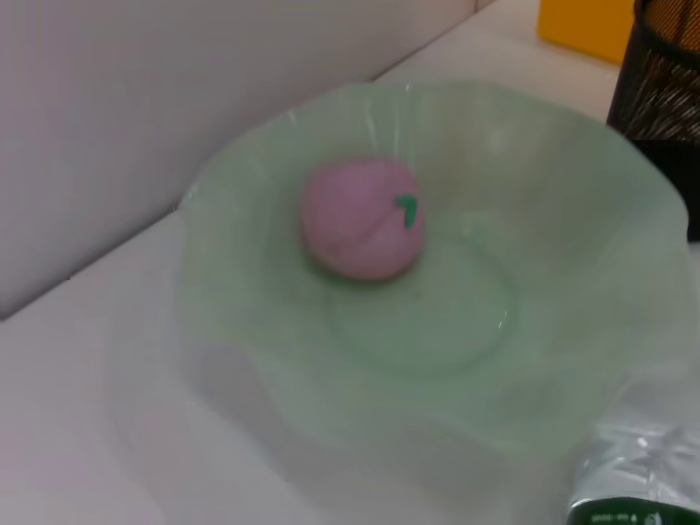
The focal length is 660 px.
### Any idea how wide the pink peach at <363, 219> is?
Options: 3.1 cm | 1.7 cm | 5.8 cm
5.8 cm

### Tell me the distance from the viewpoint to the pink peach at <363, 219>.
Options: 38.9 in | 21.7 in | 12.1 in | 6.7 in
12.1 in

